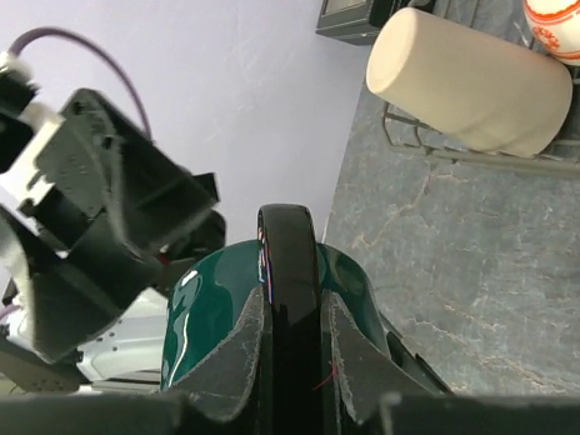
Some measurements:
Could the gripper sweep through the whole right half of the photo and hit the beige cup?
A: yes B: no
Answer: A
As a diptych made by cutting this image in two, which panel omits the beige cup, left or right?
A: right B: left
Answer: B
